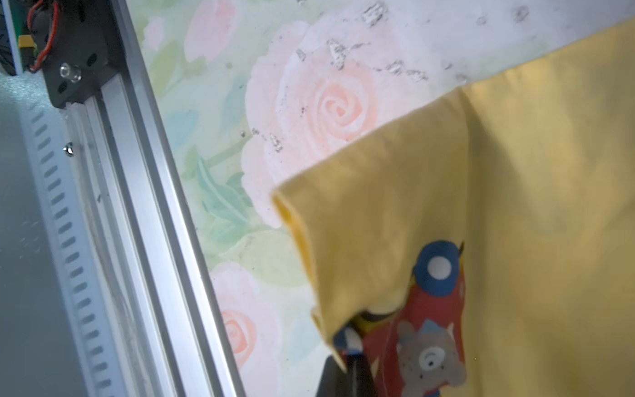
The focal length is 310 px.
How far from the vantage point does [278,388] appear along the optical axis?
0.174 meters

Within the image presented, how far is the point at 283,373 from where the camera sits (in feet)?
0.569

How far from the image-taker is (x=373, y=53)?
0.492ft

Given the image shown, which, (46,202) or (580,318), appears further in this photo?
(46,202)

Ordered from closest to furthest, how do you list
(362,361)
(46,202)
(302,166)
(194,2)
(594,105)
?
(362,361), (594,105), (302,166), (194,2), (46,202)

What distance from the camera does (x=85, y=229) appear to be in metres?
0.241

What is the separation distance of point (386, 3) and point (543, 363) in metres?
0.164

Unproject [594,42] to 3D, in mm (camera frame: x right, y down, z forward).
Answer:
(107, -56, 110)

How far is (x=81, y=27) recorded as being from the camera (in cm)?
22.7

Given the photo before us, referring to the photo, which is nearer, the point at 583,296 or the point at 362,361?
the point at 362,361

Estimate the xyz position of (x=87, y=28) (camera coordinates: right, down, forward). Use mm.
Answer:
(-161, -112, 224)

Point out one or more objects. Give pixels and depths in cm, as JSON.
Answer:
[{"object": "bench", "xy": [323, 99], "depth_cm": 16.1}]

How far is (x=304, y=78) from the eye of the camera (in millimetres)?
166

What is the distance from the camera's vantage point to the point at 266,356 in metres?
0.178

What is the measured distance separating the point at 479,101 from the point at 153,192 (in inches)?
8.00

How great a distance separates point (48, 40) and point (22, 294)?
0.193m

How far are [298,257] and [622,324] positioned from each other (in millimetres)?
138

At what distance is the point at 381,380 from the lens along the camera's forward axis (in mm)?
97
